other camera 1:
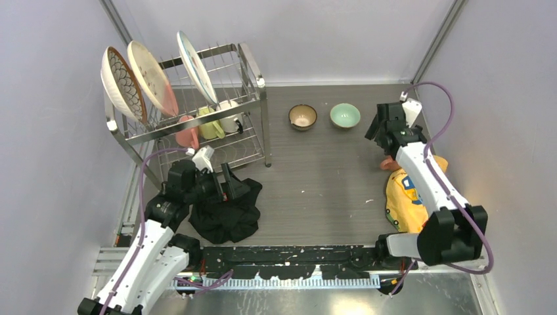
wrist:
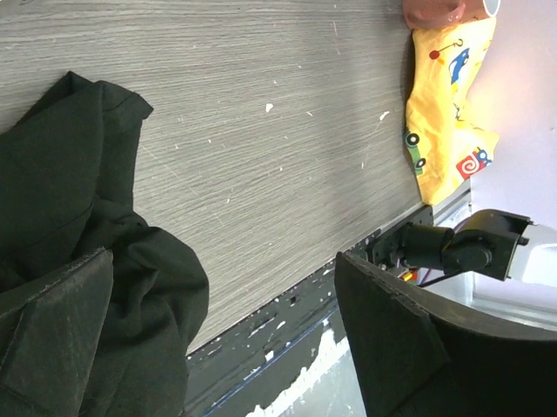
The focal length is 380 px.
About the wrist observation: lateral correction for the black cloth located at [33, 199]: left
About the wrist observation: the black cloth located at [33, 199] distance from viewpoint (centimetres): 18.6
